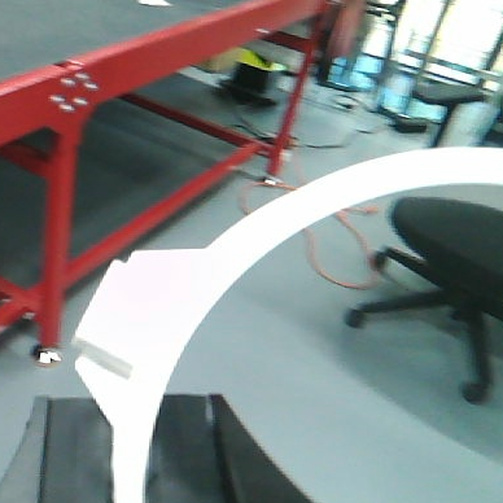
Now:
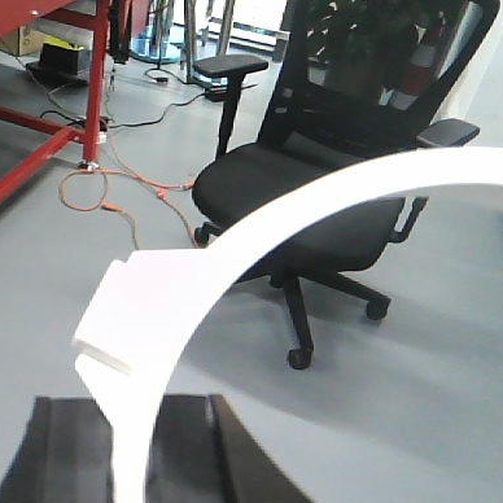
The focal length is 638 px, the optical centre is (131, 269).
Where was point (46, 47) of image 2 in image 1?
[241, 66]
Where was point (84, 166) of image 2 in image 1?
[266, 180]
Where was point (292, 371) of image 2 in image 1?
[465, 403]
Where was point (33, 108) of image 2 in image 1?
[222, 121]
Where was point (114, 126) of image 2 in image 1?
[298, 145]
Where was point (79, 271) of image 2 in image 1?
[256, 275]
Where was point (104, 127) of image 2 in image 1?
[288, 145]
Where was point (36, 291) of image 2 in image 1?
hidden
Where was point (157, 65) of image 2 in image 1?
[344, 92]
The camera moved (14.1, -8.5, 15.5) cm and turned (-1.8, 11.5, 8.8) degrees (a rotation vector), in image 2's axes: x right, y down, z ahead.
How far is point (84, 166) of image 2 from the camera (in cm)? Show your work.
Match in image 1: (266, 180)
Lens distortion: small
Without the rotation = (266, 180) rotated by (1.8, -11.5, -8.8) degrees = (120, 152)
Disparity in x = 120 - 84 = 36 px
Pixels from centre = 120 - 131 = -11 px
Depth = (focal length × move right - pixels from centre × move ahead) / disparity = (638 × 14.1 - (-11) × 15.5) / 36 = (8995.8 - (-170.5)) / 36 = 9166.3 / 36 = 254.6 cm
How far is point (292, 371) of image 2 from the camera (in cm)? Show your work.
Match in image 1: (465, 403)
Lens distortion: small
Without the rotation = (465, 403) rotated by (1.8, -11.5, -8.8) degrees = (328, 334)
Disparity in y = 334 - 371 = -37 px
Pixels from centre = 334 - 269 = 65 px
Depth = (focal length × move down - pixels from centre × move ahead) / disparity = (638 × (-8.5) - 65 × 15.5) / (-37) = (-5423 - 1007.5) / (-37) = -6430.5 / (-37) = 173.8 cm
